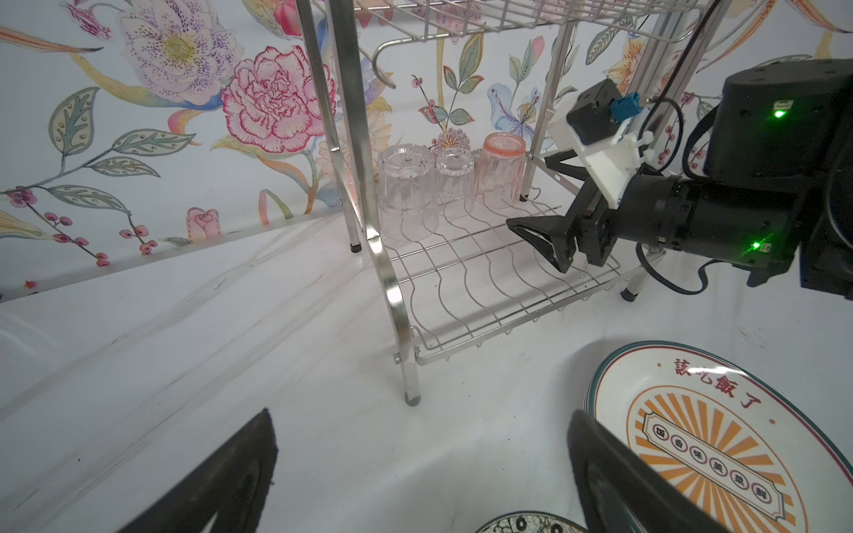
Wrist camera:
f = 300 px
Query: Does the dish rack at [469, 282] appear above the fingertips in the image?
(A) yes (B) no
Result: A
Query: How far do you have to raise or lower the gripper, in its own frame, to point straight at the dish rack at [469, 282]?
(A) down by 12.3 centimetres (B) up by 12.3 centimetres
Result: A
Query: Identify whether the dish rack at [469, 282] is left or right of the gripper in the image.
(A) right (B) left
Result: A
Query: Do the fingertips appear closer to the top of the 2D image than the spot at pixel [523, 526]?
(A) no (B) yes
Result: B
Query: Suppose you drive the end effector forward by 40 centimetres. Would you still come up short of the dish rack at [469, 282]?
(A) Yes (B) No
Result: B
